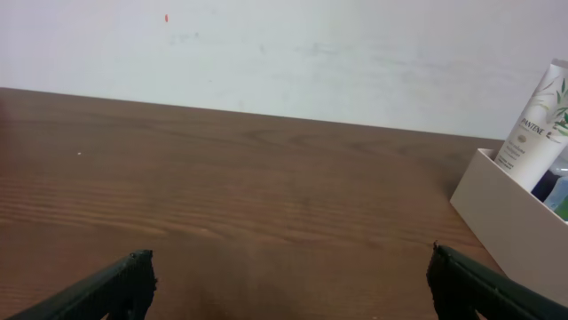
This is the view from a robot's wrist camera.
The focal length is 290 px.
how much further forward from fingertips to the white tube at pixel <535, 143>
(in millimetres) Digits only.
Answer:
218
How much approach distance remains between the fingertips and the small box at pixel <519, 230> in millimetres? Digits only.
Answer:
170
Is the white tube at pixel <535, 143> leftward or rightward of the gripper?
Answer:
right
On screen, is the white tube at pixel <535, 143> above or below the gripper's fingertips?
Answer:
above
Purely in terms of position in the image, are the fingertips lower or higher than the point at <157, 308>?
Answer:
higher
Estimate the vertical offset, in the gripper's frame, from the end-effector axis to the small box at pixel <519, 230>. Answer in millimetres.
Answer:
down: 128
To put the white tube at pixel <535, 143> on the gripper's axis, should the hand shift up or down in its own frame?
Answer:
down
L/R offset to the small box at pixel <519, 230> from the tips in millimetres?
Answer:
right: 249
